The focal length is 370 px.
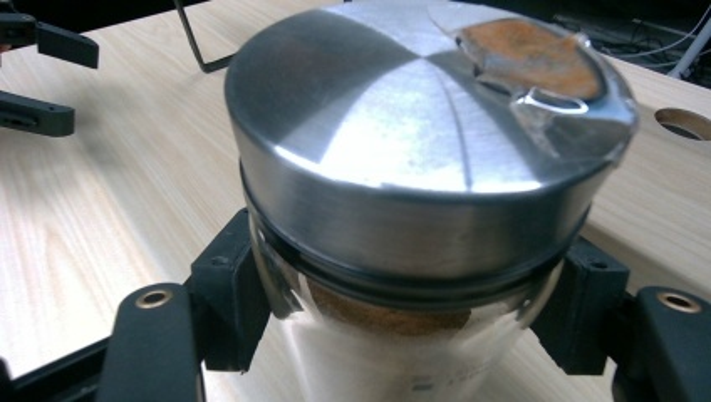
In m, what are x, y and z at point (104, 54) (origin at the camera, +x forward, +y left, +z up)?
(0.425, 0.294, 0.172)

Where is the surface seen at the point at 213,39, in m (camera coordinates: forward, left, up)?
(0.444, 0.173, 0.198)

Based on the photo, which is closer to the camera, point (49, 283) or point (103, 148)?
point (49, 283)

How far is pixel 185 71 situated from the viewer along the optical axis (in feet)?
1.302

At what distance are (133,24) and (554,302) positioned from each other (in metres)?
0.591

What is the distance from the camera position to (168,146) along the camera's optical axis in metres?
0.305

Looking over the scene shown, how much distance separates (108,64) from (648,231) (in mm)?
530

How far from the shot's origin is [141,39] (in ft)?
1.488

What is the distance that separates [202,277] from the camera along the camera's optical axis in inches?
2.75

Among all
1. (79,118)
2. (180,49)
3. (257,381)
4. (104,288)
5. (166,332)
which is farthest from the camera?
(180,49)

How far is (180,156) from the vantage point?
11.64 inches

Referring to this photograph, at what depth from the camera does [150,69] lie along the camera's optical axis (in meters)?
0.399

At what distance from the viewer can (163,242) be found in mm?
237

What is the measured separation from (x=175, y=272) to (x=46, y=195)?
0.456 ft

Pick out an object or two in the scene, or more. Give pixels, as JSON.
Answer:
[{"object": "brushed-metal lid", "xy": [420, 143]}]

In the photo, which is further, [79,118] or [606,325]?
[79,118]

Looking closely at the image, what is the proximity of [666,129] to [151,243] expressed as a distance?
0.445 metres

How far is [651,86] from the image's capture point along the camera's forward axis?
1.293ft
